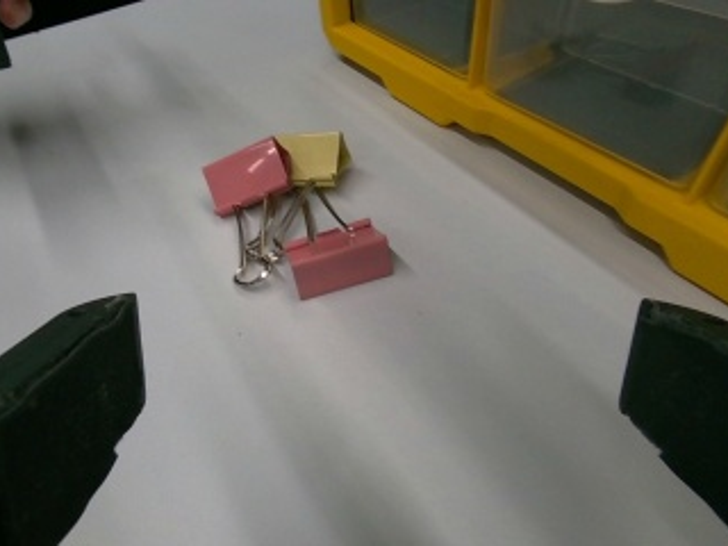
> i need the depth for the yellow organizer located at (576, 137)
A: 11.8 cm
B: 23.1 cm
B
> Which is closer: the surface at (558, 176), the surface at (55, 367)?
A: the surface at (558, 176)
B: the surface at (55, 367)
B
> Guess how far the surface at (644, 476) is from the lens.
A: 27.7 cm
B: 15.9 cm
B
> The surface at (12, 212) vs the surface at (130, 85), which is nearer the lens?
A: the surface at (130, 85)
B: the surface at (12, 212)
B
